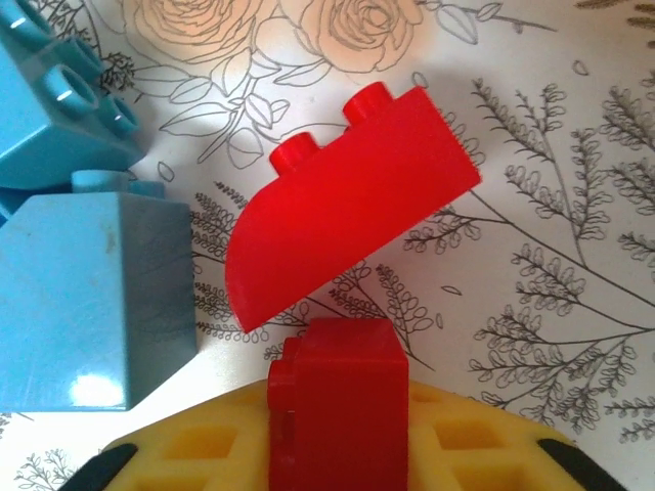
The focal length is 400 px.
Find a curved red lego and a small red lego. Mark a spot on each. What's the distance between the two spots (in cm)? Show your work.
Curved red lego: pixel (348, 210), depth ≈ 6.6 cm
Small red lego: pixel (343, 394), depth ≈ 6.6 cm
Difference across the image ≈ 3.0 cm
Depth difference = 6.6 - 6.6 = 0.0 cm
Distance = √(difference across the image² + depth difference²) = √(3.0² + 0.0²) = 3.0 cm
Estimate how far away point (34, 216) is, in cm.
6.8
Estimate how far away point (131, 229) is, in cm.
7.1
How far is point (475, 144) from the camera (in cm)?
9.5
